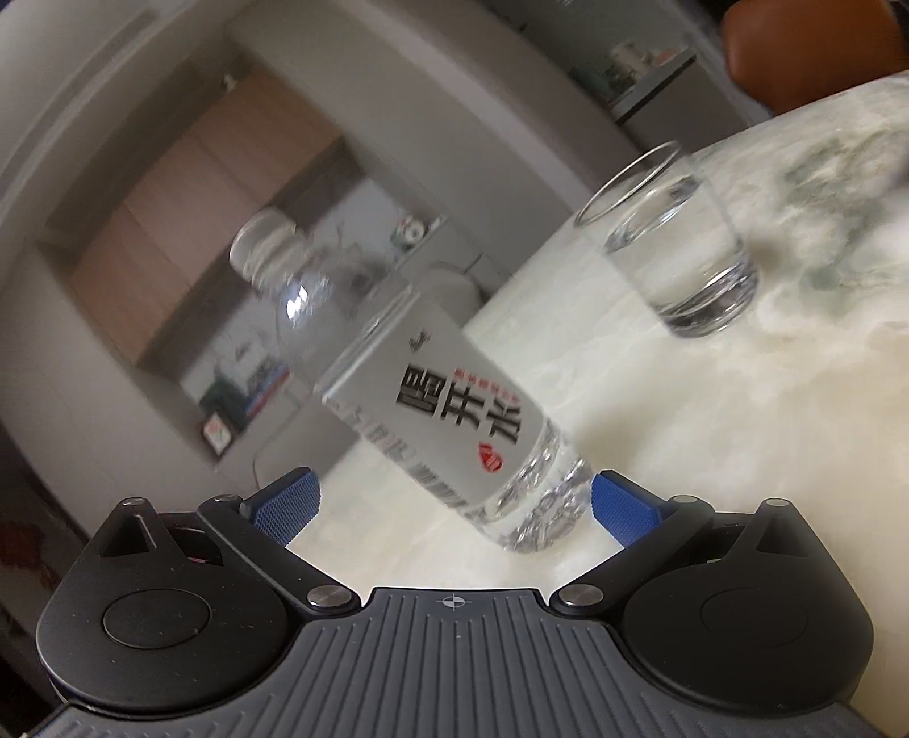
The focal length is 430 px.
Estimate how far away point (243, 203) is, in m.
1.37
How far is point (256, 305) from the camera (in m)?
1.67
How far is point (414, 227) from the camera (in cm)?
152.3
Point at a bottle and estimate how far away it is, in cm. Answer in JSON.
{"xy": [374, 347], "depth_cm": 14.1}
